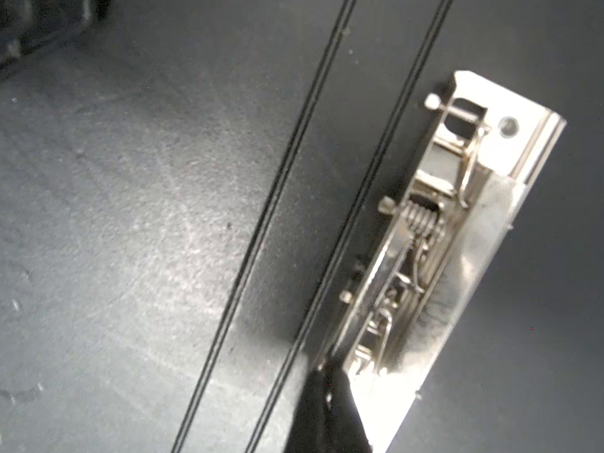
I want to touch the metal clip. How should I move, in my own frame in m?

right: 0.040 metres / up: 0.055 metres / forward: 0.022 metres

